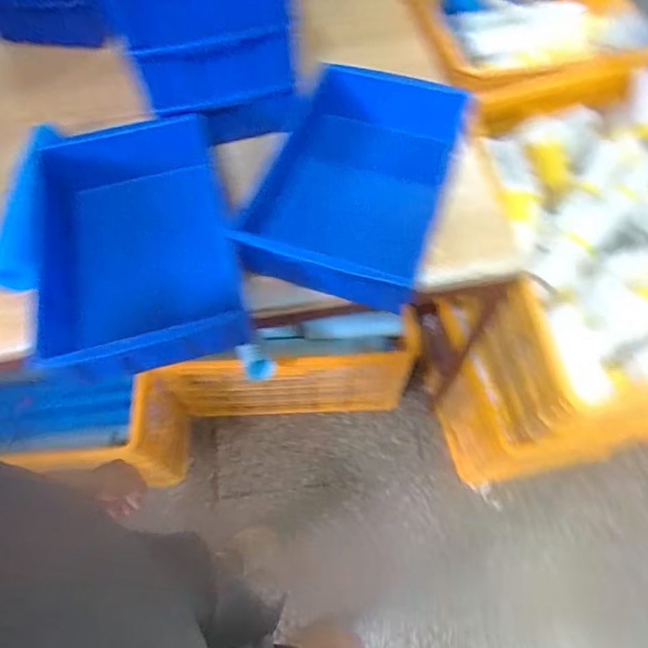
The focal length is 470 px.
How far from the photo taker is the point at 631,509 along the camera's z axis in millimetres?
1281

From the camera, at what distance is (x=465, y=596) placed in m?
1.183

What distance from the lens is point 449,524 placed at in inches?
50.12

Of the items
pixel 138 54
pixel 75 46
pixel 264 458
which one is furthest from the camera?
pixel 264 458

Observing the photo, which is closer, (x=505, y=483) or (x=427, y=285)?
(x=427, y=285)

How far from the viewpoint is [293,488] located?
1.322 m

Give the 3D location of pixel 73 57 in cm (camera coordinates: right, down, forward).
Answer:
(-51.7, -54.9, 97.9)

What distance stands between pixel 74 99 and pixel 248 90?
16.98 inches

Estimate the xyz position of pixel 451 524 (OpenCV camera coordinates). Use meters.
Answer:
(0.342, 0.537, 1.272)

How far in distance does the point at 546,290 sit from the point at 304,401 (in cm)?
75.5

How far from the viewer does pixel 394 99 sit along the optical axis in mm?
814

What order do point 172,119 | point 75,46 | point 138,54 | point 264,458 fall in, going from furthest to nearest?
1. point 264,458
2. point 75,46
3. point 172,119
4. point 138,54

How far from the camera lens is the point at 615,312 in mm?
769

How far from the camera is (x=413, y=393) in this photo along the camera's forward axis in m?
1.419

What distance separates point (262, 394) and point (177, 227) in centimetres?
56.8

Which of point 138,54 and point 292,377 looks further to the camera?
point 292,377

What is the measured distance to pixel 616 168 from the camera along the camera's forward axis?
94.4cm

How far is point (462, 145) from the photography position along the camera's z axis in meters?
0.875

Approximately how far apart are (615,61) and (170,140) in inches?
33.67

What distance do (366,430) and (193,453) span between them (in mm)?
502

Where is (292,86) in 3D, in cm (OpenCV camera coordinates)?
(-5.4, -40.3, 80.7)

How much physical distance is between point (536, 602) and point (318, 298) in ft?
3.270

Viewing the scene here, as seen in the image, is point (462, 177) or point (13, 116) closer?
point (462, 177)
